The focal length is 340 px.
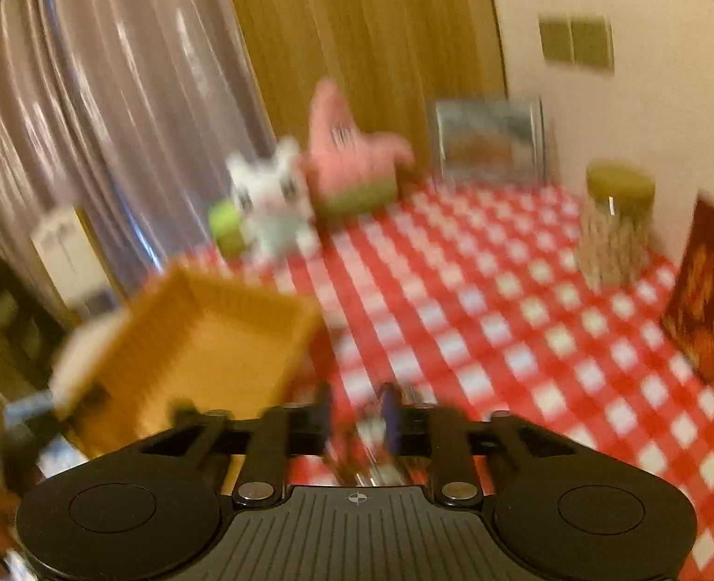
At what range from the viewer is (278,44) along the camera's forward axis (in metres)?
0.504

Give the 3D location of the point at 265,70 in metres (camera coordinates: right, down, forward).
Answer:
(-0.166, -0.404, 0.529)

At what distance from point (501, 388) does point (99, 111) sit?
172.0cm

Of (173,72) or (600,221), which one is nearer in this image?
(600,221)

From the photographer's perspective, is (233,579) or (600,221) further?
(600,221)

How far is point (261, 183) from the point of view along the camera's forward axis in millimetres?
509

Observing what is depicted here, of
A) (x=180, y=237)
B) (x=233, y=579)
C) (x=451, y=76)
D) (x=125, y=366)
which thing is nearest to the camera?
(x=233, y=579)

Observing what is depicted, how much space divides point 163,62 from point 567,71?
1447 millimetres

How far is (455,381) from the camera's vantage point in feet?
1.078

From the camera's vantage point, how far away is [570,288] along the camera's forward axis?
15.03 inches

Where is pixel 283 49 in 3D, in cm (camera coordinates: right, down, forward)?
(-13.2, -44.0, 51.2)

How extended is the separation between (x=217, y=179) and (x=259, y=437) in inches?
62.44

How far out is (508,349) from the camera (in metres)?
0.340

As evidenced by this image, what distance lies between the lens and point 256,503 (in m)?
0.051

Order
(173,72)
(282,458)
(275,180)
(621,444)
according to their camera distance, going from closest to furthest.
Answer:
(282,458), (621,444), (275,180), (173,72)

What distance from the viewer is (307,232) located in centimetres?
55.2

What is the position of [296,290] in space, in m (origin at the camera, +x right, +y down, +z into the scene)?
(-0.089, 0.000, 0.505)

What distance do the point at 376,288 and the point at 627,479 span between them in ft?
1.394

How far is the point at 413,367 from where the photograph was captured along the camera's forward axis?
355mm

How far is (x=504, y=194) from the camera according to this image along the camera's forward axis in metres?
0.589

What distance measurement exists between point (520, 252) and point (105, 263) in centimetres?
148.7

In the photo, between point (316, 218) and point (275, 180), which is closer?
point (275, 180)

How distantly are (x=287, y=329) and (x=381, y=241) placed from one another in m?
0.223
